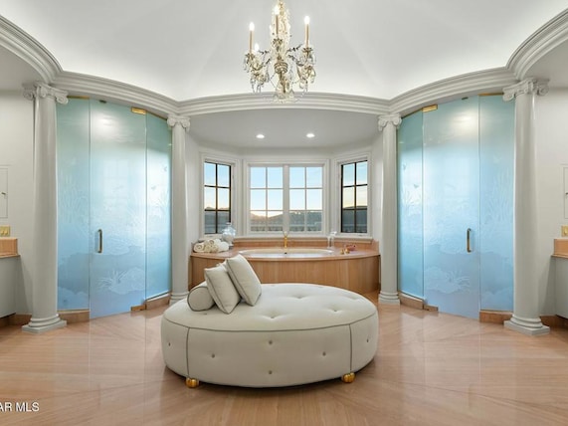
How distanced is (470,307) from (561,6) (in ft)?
9.90

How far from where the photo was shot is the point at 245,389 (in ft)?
6.70

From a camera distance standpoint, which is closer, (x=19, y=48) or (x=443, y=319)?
(x=19, y=48)

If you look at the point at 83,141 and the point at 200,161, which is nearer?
the point at 83,141

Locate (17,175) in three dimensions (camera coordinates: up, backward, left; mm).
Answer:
(407, -3380, 2911)

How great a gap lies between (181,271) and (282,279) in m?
1.40

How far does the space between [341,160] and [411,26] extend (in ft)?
8.50

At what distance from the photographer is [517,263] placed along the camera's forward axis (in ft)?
10.5

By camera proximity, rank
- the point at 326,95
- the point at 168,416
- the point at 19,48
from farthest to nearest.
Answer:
the point at 326,95, the point at 19,48, the point at 168,416

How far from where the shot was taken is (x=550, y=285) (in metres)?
3.30

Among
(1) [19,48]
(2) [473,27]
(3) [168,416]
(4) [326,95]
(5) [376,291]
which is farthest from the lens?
(5) [376,291]

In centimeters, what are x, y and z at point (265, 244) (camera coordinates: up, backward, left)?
(-60, -584, 36)

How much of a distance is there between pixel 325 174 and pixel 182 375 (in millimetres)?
4478

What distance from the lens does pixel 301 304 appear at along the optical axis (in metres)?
2.30

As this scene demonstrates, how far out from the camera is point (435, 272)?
151 inches

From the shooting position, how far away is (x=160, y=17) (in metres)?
3.41

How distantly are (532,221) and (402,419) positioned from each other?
2.60 meters

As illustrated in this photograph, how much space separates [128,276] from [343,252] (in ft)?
10.1

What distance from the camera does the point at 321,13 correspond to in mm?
3629

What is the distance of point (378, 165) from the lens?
5.09m

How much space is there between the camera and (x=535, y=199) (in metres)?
3.16

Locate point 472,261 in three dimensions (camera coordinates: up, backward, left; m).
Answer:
(-0.56, -3.54, -2.18)
